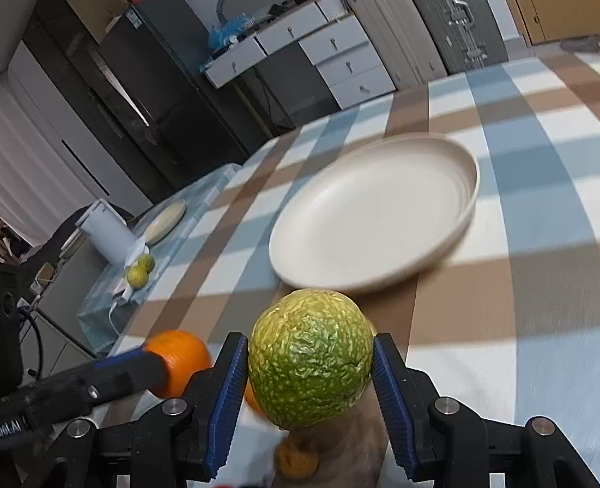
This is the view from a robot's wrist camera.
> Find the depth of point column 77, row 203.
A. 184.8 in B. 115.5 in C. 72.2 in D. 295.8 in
B.
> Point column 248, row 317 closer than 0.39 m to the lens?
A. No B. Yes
B.
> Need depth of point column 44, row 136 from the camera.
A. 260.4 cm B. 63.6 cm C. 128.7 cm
A.
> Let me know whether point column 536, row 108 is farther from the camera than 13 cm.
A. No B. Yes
B.
